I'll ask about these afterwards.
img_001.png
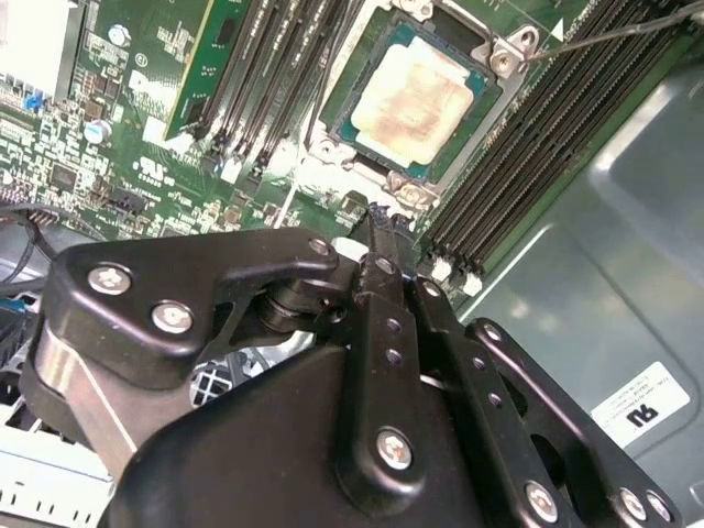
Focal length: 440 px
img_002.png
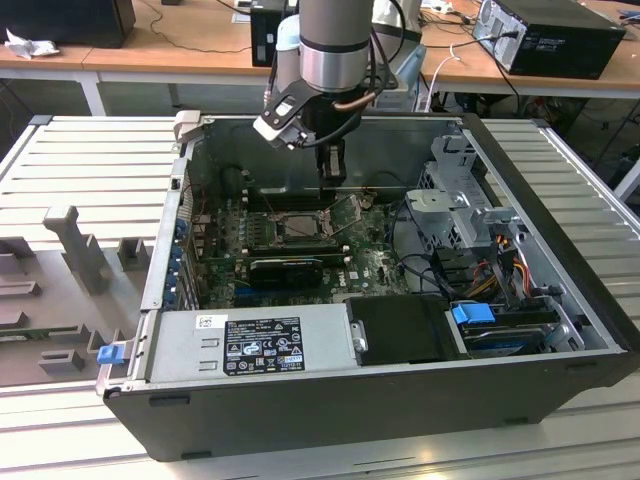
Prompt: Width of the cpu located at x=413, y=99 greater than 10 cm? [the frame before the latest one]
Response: Nope.

